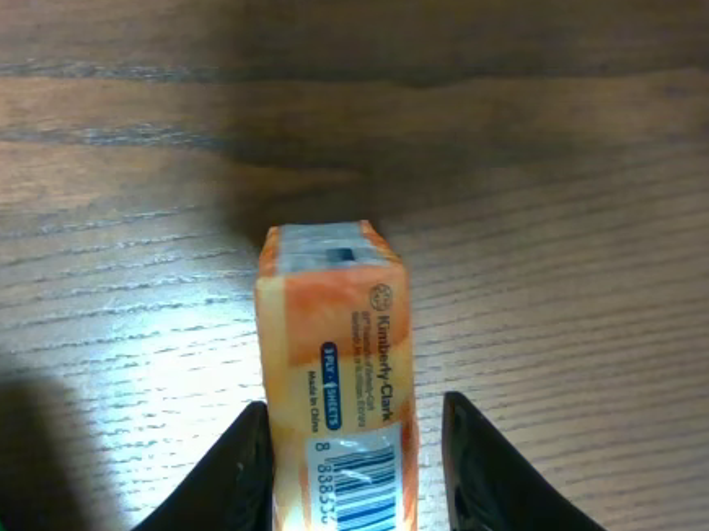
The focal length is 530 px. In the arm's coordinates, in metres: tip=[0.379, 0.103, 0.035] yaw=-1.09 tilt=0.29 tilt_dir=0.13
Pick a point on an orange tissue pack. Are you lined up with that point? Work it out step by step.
Orange tissue pack: pixel (336, 334)
Going straight down, the gripper lands at: (344, 444)
Gap right in the picture ≈ -0.002 m
Gap up in the picture ≈ 0.024 m
Picture right, in the arm's axes = (cos(yaw), sin(yaw)) = (cos(-1.09), sin(-1.09)) = (0.462, -0.887)
Picture up, in the arm's axes = (-sin(yaw), cos(yaw)) = (0.887, 0.462)
Move = gap right × picture right + gap up × picture up = -0.002 × (0.462, -0.887) + 0.024 × (0.887, 0.462) = (0.020, 0.013) m
New position = tip + move = (0.379, 0.103) + (0.020, 0.013) = (0.399, 0.116) m
Length of the move = √(0.020² + 0.013²) = 0.024 m
Lined up (within 0.02 m)? 0.024 ≥ 0.02, so no
